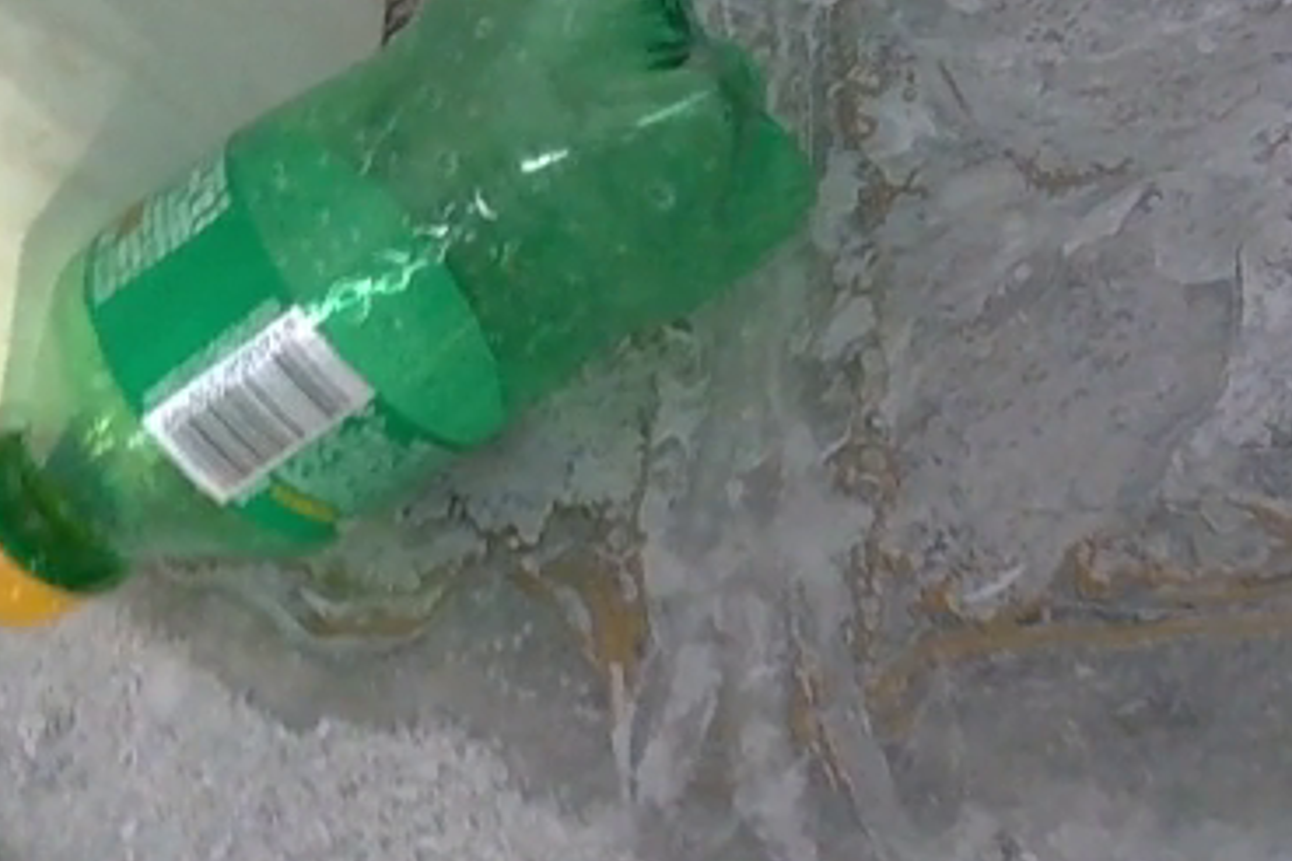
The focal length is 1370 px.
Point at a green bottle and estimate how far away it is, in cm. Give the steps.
Location: (554, 169)
Edge pixels: (226, 145), (440, 466)
Size in pixels = sqrt((440 - 226)^2 + (466 - 145)^2) = 386 px
True size: about 5.6 cm
Distance = focal length * true size / size in pixels = 1370 * 5.6 / 386 = 19.9 cm
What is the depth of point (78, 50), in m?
0.210
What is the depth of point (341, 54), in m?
0.263
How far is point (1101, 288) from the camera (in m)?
0.205
